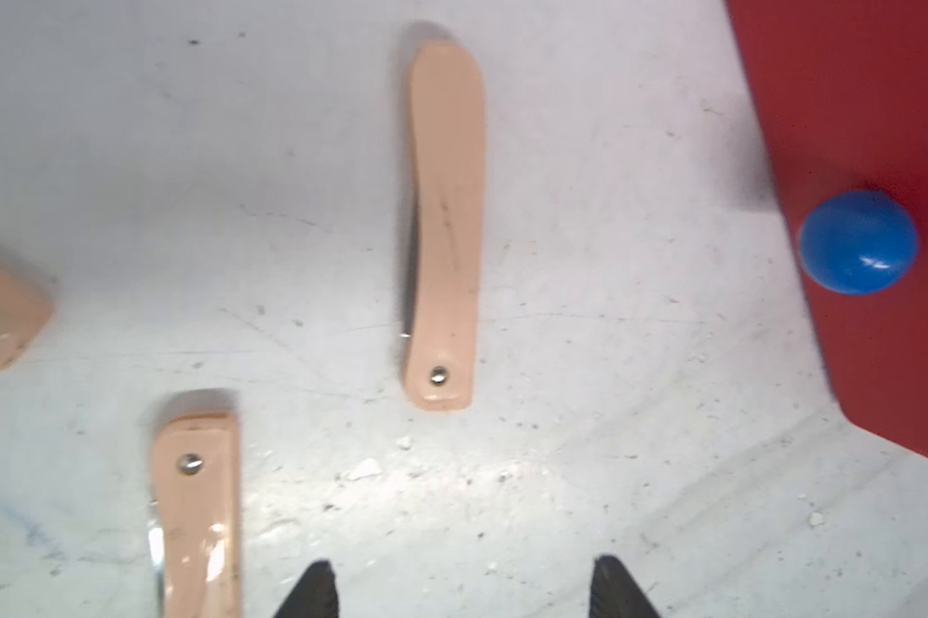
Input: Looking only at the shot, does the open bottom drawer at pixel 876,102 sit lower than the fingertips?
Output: no
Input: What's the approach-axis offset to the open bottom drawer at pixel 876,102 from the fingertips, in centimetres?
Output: 10.4
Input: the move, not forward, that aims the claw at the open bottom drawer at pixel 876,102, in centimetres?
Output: 12.7 right, then 5.2 up
